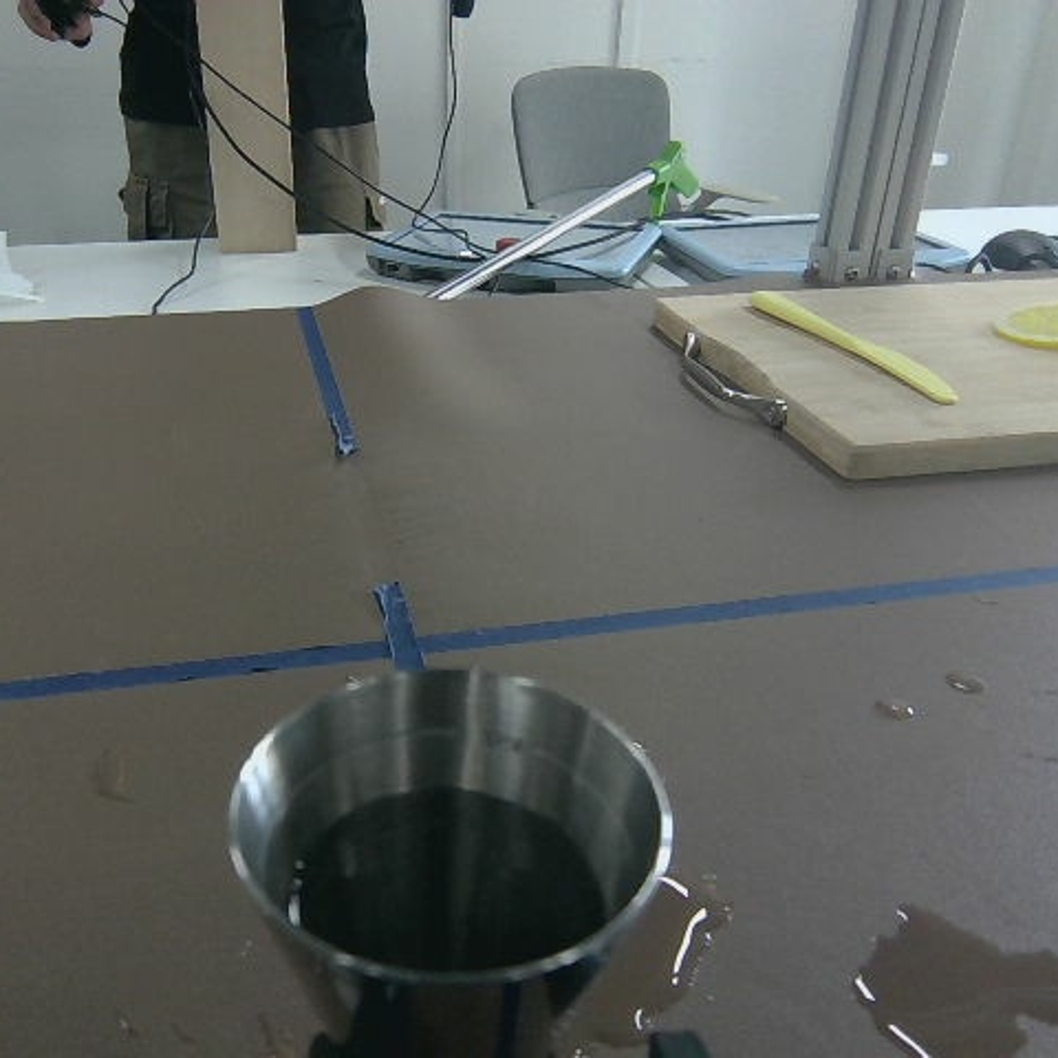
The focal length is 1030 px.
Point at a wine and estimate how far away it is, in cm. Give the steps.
Pixel: (446, 884)
Endpoints: (294, 879), (594, 879)
Span in the image = 594 - 294 = 300 px
Real span ≈ 3.8 cm
Depth = focal length × real span / span in the image = 1030 × 3.8 / 300 = 13.0 cm
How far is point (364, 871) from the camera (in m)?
0.136
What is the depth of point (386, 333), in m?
0.633
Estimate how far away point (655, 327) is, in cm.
63.9
